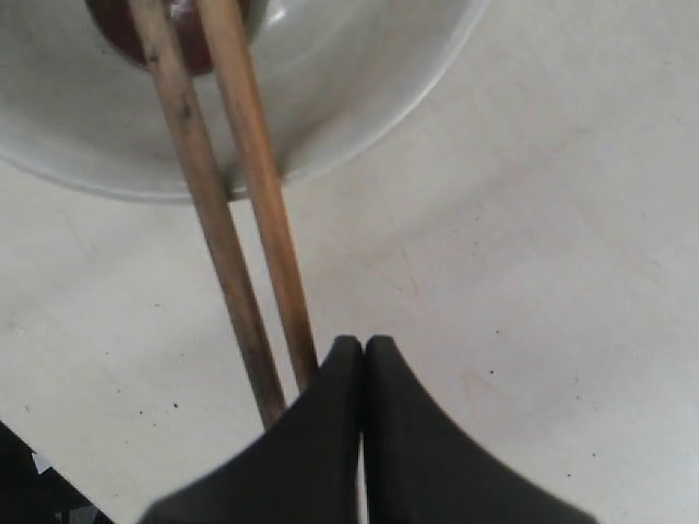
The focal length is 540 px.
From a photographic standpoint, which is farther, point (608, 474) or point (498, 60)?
point (608, 474)

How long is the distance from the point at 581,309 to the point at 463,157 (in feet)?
0.215

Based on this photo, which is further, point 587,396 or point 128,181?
point 587,396

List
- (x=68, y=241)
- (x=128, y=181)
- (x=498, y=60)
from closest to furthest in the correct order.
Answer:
(x=128, y=181) → (x=498, y=60) → (x=68, y=241)

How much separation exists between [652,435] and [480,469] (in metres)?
0.162

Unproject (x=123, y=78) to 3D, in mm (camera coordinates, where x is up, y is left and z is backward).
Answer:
(40, 56, -135)

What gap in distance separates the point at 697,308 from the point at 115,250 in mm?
188

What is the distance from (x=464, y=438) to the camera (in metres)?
0.077

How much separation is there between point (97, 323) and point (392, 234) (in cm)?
10.3

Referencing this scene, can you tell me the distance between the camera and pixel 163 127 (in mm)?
125

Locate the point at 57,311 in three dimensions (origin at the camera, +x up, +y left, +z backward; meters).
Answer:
(-0.024, 0.096, -0.180)

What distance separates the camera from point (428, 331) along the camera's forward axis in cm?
18.1

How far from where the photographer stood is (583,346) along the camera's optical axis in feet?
0.596

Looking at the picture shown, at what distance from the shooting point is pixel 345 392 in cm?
8.9

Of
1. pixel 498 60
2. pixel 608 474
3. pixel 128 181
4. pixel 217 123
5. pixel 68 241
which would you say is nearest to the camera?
pixel 128 181

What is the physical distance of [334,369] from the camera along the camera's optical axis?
97mm

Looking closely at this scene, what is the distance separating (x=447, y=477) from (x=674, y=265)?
141mm

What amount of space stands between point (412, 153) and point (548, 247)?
53mm

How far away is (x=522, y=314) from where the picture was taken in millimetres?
178

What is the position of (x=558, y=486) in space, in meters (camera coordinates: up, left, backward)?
(-0.092, -0.079, -0.203)

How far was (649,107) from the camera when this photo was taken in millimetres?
153

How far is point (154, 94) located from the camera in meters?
0.136

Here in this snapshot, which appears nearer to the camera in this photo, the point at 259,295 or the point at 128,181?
the point at 128,181
